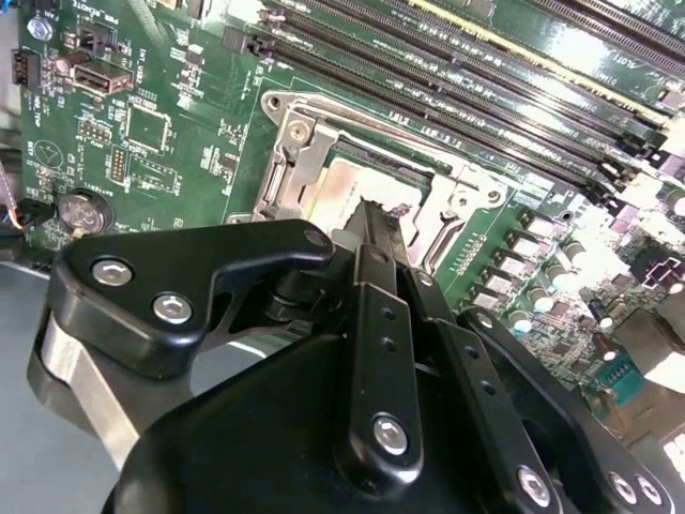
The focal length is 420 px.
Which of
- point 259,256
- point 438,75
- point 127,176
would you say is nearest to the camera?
point 259,256

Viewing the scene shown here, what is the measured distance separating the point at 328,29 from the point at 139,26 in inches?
2.69

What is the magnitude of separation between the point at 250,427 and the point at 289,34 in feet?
0.42

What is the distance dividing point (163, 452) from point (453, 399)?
0.05 meters

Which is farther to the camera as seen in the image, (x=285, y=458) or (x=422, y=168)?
(x=422, y=168)

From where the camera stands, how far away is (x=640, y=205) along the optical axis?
15.1 centimetres

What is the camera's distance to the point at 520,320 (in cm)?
19.4

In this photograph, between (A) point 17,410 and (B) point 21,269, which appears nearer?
(A) point 17,410

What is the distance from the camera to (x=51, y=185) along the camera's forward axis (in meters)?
0.19

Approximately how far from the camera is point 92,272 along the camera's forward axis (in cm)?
7.1

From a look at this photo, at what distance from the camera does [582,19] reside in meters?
0.13

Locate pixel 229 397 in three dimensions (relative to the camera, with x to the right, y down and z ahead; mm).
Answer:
(-17, 22, 65)

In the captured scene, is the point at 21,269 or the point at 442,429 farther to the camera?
the point at 21,269

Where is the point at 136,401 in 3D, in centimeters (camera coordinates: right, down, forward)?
(-3.2, 2.3, 6.7)

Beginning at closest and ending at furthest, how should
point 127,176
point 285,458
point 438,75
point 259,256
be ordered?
1. point 285,458
2. point 259,256
3. point 438,75
4. point 127,176

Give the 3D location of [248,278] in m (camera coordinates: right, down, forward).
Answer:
(-0.021, 0.006, 0.096)

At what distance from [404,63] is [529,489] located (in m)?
0.13

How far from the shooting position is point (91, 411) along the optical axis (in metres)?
0.07

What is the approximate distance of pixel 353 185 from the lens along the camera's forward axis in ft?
0.55

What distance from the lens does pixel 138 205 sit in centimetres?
18.9

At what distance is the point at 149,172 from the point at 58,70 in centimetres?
4.8

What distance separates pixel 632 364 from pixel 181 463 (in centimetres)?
22.4

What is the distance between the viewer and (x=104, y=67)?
15.2cm
